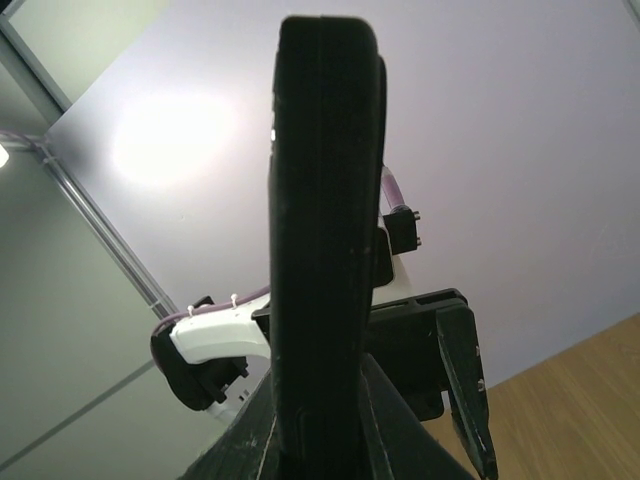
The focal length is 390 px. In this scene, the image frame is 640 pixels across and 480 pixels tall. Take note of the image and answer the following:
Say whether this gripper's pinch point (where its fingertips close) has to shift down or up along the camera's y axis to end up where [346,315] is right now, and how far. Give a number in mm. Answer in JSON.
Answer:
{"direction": "up", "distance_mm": 22}

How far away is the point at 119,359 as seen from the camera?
0.93 metres

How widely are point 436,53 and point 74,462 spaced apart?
128.8 cm

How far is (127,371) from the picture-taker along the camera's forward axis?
93.1 cm

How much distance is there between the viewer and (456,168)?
2.298 ft

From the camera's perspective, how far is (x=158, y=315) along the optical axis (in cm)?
86.1

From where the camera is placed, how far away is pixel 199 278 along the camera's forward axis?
832mm

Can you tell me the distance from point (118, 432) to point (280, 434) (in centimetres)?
114.1

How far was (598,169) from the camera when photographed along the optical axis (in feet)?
2.18

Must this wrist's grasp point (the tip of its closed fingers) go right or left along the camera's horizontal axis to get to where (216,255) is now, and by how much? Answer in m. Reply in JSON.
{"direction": "left", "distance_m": 0.219}

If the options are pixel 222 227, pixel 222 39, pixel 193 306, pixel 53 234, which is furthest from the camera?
pixel 53 234

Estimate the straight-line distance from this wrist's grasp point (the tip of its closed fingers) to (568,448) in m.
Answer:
0.60

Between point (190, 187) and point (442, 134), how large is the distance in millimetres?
495

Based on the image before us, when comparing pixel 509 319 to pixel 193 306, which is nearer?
pixel 193 306

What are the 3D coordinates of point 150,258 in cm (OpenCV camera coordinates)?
(-36.8, 3.6, 83.9)

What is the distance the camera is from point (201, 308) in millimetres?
487

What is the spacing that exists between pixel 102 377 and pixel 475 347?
1.01 m

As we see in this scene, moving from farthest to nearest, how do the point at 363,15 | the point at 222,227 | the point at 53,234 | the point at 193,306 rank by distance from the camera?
1. the point at 53,234
2. the point at 222,227
3. the point at 363,15
4. the point at 193,306

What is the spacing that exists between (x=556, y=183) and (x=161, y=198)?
75.1 centimetres

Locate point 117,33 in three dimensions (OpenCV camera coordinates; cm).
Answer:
(-39.7, -40.4, 75.2)

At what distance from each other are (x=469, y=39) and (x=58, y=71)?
2.630 feet

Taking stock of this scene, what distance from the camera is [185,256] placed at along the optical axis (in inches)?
32.49

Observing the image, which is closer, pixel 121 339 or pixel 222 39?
pixel 222 39

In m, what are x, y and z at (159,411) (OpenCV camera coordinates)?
(-0.394, 0.413, 0.944)

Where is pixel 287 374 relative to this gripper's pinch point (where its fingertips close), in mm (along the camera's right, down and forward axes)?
(-6, -13, -36)

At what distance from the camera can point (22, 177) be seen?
0.84m

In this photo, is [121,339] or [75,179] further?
[121,339]
